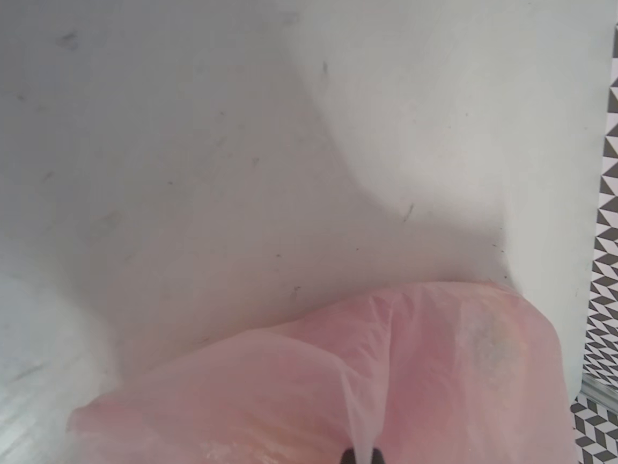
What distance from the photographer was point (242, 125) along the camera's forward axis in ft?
0.37

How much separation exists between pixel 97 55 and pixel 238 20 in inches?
1.42

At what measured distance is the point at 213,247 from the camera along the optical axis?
121mm

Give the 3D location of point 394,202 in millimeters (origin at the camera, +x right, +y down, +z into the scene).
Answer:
(41, -12, 164)

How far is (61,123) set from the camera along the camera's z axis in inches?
3.55

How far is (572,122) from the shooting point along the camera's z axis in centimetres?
24.6

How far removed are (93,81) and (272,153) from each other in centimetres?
5.0

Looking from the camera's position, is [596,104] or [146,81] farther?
[596,104]

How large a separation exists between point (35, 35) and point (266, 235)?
73 mm

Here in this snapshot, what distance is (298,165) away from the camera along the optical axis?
5.08 inches

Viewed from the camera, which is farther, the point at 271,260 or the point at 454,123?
the point at 454,123

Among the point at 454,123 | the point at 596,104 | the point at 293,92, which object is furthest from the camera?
the point at 596,104

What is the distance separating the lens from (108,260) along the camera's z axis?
0.10 m

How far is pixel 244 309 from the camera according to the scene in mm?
135

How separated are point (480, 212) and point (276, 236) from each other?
0.14 metres

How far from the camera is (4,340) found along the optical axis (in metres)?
0.10

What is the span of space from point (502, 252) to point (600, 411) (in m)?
0.72

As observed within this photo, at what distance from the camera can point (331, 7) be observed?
4.64 inches

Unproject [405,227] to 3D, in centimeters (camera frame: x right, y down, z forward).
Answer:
(4.9, -0.1, 17.5)

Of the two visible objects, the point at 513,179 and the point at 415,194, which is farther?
the point at 513,179

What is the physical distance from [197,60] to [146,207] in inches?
1.55

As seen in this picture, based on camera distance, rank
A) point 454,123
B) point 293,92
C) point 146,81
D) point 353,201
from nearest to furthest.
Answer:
point 146,81
point 293,92
point 353,201
point 454,123

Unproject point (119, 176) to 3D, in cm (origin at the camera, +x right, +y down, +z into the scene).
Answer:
(-4.8, -1.3, 10.0)
